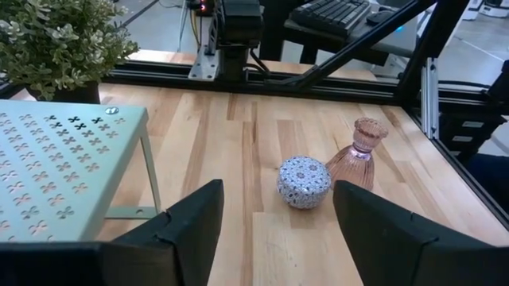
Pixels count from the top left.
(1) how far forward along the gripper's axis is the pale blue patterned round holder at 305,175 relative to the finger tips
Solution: 17.5 cm
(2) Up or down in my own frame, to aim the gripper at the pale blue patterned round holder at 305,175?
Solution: down
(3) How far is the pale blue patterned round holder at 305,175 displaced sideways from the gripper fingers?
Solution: right by 4.5 cm
